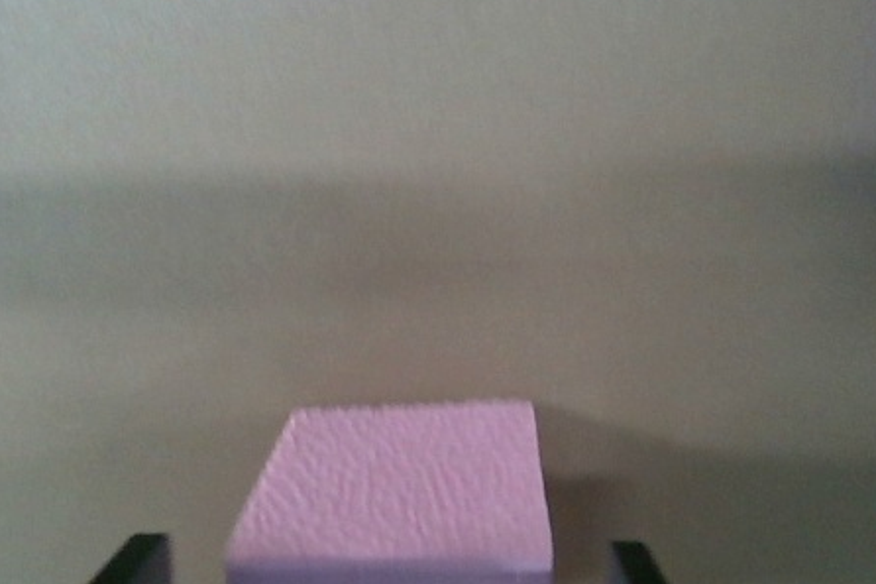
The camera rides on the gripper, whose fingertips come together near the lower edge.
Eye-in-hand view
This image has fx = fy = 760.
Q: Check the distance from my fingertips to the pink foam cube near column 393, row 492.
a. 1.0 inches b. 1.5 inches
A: a. 1.0 inches
